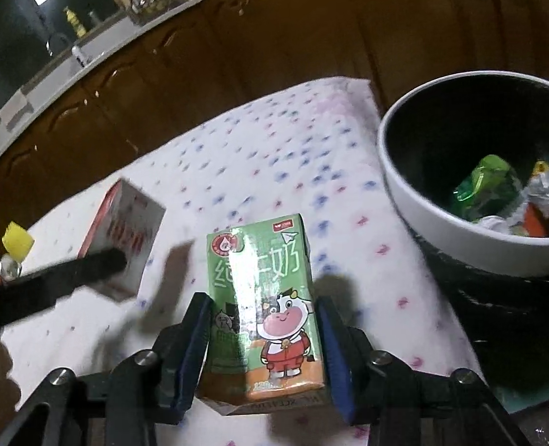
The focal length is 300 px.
Depth reading at pixel (509, 265), in millimetres? Number only.
117

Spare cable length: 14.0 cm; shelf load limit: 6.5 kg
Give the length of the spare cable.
14.0 cm

Can you tell how much farther the camera is from pixel (307, 0) than from the green cow-printed milk carton at (264, 304), in millimetres? Number only.
571

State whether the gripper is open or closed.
Partly open, around a carton

Can you tell how far pixel (194, 25) is from the camera, in millimetres? Number only.
1235

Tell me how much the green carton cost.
The photo doesn't show what the green carton cost, so I can't tell.

Report the depth value at pixel (185, 21). In millimetres, please. Number only.
1202

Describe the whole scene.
A dark gripper is at a green carton with a cartoon cow on it, above a white surface with a small floral pattern. Another small carton stands to the left beside a dark bar, and a white-rimmed bowl with a dark inside holds some colourful items on the right. Brown furniture or panelling runs along the back.

